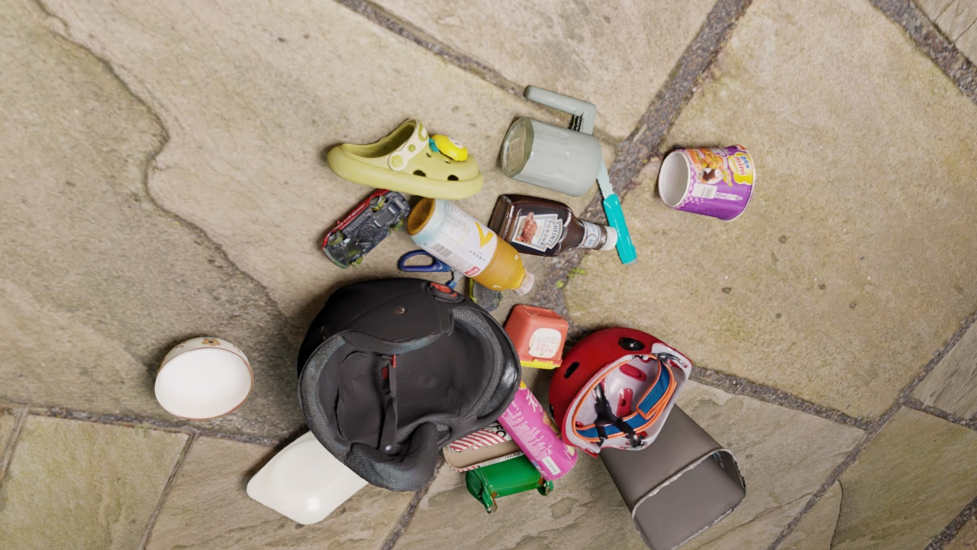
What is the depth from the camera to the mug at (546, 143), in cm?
89.4
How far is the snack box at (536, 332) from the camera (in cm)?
105.6
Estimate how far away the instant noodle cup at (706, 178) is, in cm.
100.3
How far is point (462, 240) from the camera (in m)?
0.860
